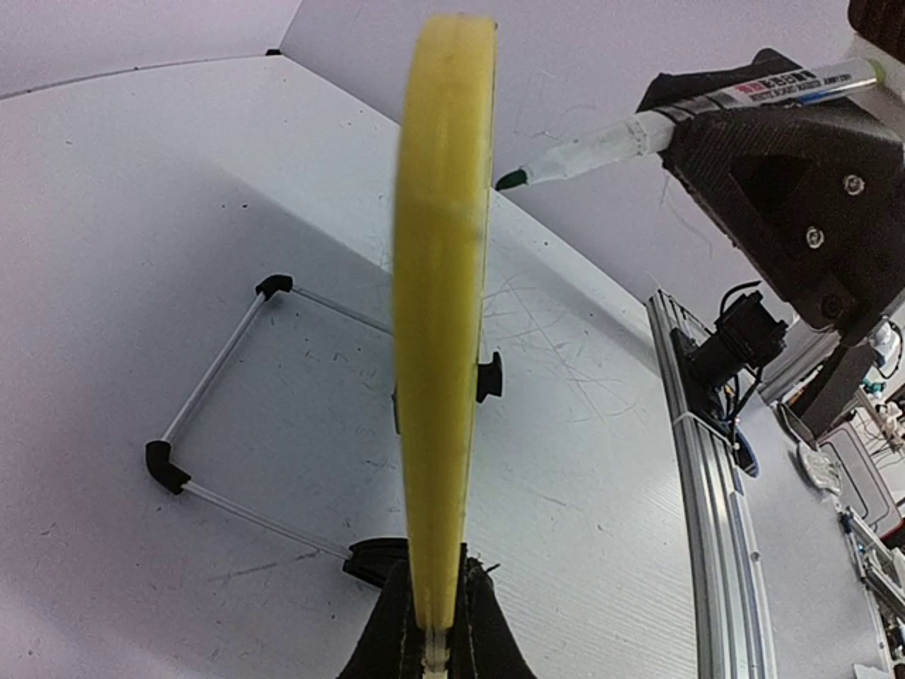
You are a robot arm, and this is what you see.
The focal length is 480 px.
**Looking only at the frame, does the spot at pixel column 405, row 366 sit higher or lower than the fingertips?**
Higher.

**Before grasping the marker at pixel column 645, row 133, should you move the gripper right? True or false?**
True

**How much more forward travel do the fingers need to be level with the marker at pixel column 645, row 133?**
0.045 meters forward.

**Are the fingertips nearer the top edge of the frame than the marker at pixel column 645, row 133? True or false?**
False.

